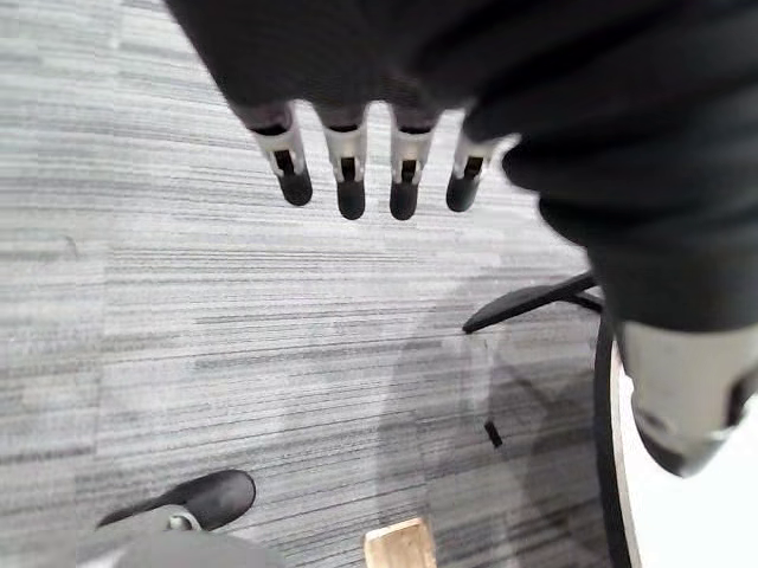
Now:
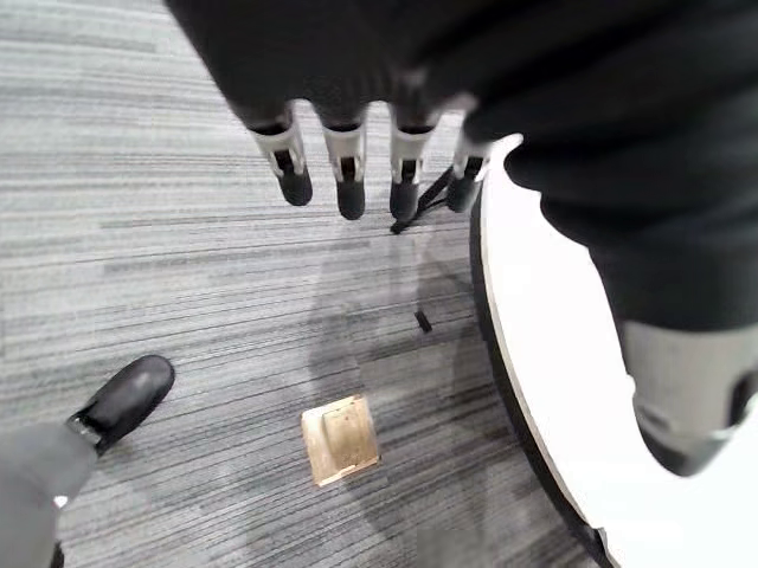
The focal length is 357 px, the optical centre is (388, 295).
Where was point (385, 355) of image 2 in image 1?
[453, 471]
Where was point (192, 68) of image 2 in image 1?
hidden
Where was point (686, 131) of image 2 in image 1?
on the gripper
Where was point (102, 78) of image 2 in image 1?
[210, 176]
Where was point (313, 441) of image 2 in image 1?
[374, 567]
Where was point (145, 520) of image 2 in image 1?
out of view
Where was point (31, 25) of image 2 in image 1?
[149, 121]
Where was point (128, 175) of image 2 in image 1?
[225, 271]
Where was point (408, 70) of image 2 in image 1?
on the gripper
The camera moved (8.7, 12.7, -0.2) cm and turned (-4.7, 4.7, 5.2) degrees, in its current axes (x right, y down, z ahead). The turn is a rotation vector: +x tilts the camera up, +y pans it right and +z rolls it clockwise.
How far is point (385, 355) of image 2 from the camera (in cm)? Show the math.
In image 1: (453, 471)
Lens distortion: small
Without the rotation = (453, 471) rotated by (4.7, -4.7, -5.2) degrees = (435, 429)
Shift in y = 429 - 355 = 74 px
Pixels from centre = 429 - 295 = 134 px
Depth = (focal length · move down - pixels from centre · move ahead) / shift = (357 · 12.7 - 134 · (-0.2)) / 74 = (4533.9 - (-26.8)) / 74 = 4560.7 / 74 = 61.6 cm
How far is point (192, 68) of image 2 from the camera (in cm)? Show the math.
In image 1: hidden, so can't triangulate
Depth by eye ≈ 63.3 cm
